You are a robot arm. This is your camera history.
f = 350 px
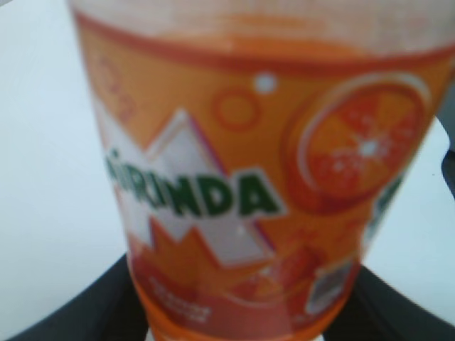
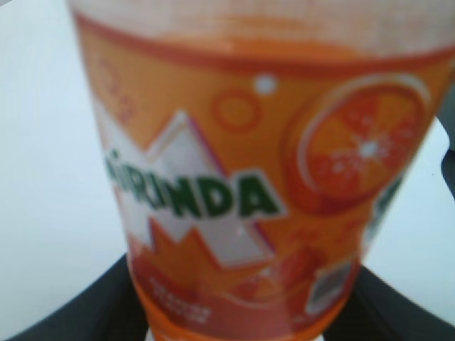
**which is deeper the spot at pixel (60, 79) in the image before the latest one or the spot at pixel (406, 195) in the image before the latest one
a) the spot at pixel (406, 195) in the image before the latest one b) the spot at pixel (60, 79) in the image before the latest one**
b

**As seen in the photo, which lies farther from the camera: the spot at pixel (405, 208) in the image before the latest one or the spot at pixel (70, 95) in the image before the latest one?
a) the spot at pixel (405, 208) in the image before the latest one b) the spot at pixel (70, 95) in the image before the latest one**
b

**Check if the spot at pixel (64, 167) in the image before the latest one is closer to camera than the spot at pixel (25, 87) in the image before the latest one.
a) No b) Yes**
b

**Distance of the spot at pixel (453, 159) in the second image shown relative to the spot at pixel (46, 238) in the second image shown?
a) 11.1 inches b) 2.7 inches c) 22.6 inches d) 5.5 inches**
a

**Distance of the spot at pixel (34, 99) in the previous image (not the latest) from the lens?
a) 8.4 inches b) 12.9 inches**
b

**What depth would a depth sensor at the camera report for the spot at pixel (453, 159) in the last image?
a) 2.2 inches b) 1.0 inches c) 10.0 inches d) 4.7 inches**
c

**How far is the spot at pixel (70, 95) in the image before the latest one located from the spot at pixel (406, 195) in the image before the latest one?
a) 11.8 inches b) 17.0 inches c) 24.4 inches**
a

